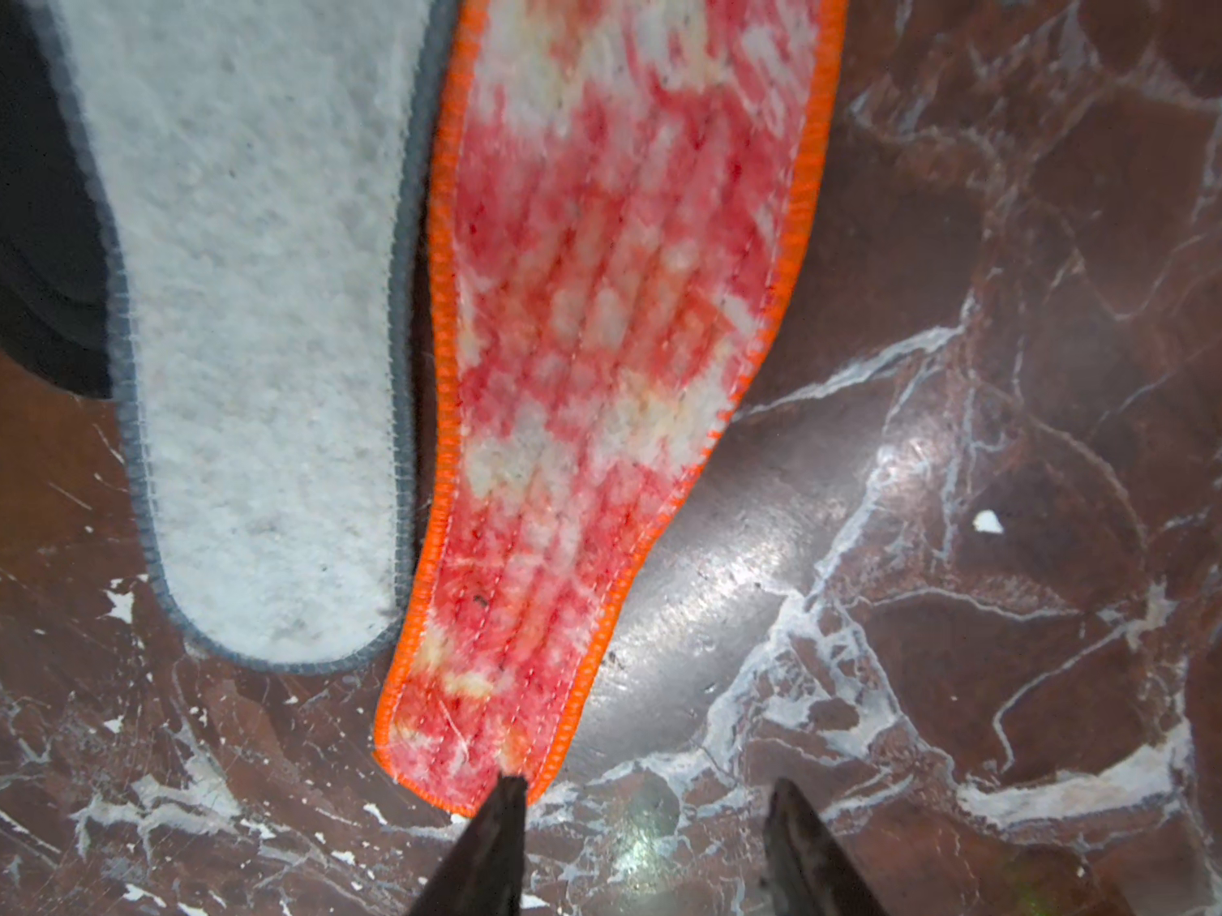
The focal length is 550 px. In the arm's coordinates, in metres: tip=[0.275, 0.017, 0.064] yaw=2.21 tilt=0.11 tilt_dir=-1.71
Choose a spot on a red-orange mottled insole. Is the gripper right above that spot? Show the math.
Red-orange mottled insole: pixel (638, 119)
Spot straight below the gripper: (659, 602)
Gap right in the image: about -0.005 m
Gap up in the image: about 0.104 m
Image right, in the arm's axes = (cos(yaw), sin(yaw)) = (cos(2.21), sin(2.21)) = (-0.597, 0.803)
Image up, in the arm's axes = (-sin(yaw), cos(yaw)) = (-0.803, -0.597)
Move = gap right * image right + gap up * image up = -0.005 * (-0.597, 0.803) + 0.104 * (-0.803, -0.597) = (-0.081, -0.066) m
Target = tip + move = (0.275, 0.017) + (-0.081, -0.066) = (0.194, -0.049) m
Length of the move = sqrt((-0.081)^2 + (-0.066)^2) = 0.104 m
Lined up (within 0.02 m)? 0.104 >= 0.02, so no
